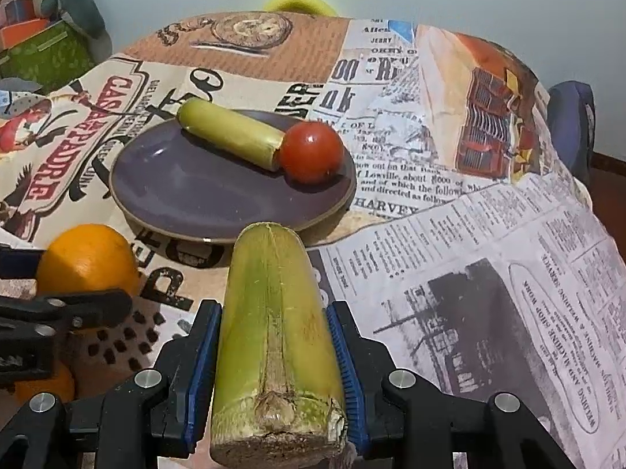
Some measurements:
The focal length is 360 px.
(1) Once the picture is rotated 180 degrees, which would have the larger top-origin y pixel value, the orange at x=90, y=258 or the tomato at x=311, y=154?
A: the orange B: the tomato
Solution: B: the tomato
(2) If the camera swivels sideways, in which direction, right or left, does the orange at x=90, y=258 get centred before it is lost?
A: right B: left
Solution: B: left
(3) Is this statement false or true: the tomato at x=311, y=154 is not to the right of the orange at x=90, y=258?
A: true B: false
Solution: B: false
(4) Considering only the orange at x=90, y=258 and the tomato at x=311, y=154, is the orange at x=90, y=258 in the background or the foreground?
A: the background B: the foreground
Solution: B: the foreground
